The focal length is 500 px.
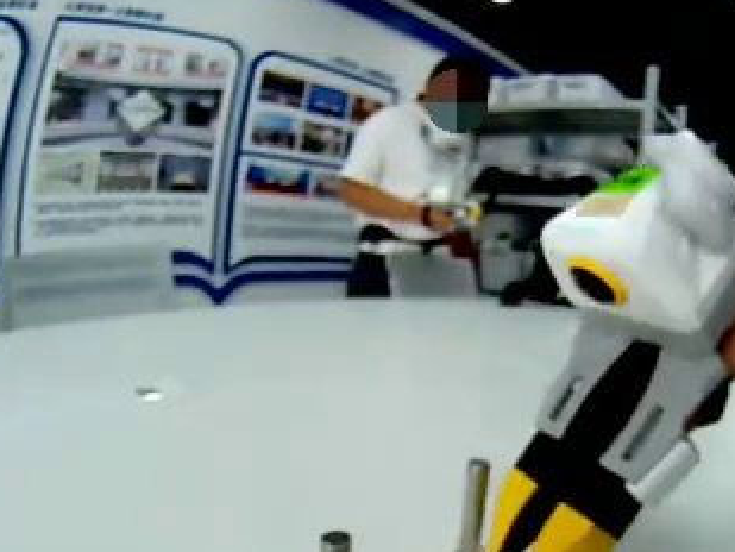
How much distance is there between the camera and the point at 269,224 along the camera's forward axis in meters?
2.59

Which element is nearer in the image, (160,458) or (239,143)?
(160,458)

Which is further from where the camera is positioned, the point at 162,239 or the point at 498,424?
the point at 162,239

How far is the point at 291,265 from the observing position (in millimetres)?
2709

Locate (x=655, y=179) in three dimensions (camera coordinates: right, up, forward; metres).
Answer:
(0.102, 0.041, 0.164)

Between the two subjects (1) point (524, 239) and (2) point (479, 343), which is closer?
(2) point (479, 343)

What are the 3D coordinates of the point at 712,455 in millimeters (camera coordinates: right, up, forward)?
(326, -160, 375)

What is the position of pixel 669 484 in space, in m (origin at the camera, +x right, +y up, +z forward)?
(0.115, -0.077, 0.156)

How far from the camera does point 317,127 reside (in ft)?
8.81

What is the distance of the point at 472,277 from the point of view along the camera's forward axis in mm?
1866

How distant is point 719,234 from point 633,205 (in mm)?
34

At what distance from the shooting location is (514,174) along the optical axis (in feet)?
8.34

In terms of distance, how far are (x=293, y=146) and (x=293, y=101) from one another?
24.5 centimetres

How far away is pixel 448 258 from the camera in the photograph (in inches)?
71.52

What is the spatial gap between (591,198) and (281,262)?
2535mm

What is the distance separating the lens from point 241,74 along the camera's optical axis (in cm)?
233.7

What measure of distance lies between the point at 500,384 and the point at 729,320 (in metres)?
0.45

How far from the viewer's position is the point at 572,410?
0.21m

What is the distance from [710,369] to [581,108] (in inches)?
100.37

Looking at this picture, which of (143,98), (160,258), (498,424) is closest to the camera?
(498,424)

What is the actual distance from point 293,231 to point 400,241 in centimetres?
108.3

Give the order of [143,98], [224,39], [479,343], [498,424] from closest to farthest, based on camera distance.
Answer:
[498,424] < [479,343] < [143,98] < [224,39]

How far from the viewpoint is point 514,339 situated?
3.162 ft
